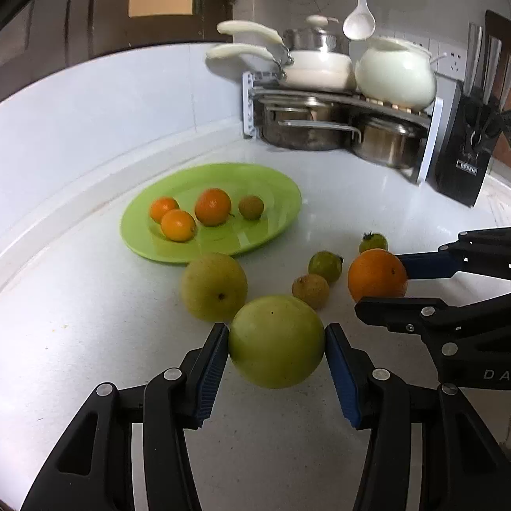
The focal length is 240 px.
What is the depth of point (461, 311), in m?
0.084
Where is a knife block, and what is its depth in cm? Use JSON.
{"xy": [459, 171], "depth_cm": 31.5}
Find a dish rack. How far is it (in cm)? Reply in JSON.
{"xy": [258, 84], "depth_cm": 42.9}
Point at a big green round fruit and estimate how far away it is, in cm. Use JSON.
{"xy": [278, 334], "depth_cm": 10.1}
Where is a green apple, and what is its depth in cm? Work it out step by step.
Pixel: (214, 286)
Opposite edges: (181, 287), (247, 287)
Size in pixels = 247 - 181 = 66 px
Actual size ~ 4.6 cm
Distance = focal length * actual size / size in pixels = 240 * 4.6 / 66 = 16.7 cm
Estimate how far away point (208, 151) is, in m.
0.458
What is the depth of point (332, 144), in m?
0.461
